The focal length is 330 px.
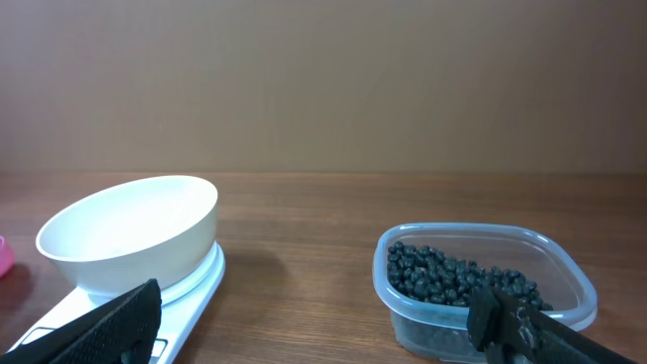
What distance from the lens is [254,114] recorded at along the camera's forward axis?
2.047ft

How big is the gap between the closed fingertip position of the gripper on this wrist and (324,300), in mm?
262

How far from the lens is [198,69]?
0.605 meters

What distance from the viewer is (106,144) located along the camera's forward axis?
0.712 metres

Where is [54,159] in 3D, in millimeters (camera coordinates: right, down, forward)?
(-620, -51, 756)

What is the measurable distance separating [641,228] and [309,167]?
1.628ft

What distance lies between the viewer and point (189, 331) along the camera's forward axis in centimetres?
30.1

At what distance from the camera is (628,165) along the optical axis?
1.790ft

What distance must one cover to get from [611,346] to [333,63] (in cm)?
49.6

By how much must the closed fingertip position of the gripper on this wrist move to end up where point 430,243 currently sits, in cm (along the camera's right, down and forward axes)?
(10.8, 2.6, 22.7)

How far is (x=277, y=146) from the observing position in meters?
0.643

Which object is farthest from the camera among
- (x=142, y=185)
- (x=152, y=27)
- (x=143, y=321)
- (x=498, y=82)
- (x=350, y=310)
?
(x=152, y=27)

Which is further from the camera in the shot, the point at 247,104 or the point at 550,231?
the point at 247,104

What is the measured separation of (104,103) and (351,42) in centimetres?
51.7

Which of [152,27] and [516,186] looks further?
[152,27]

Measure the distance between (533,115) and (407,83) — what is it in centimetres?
21.3

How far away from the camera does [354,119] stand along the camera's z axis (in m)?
0.594

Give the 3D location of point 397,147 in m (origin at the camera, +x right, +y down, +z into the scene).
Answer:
(0.142, -0.063, 0.601)

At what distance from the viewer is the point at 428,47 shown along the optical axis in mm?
522

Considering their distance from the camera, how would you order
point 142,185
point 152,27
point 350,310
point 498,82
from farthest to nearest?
point 152,27 > point 498,82 > point 142,185 > point 350,310

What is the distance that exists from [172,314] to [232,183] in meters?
0.345

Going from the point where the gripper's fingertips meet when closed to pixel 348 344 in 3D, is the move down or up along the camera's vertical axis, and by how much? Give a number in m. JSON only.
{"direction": "down", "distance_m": 0.111}

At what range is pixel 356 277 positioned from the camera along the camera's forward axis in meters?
0.369

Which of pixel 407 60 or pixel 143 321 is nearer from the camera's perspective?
pixel 143 321

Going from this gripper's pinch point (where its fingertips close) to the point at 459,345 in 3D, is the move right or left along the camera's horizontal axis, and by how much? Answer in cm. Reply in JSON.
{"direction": "right", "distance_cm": 10.8}

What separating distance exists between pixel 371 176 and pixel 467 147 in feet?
0.579

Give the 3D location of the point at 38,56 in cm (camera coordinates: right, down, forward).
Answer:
(-56.2, -25.0, 64.9)
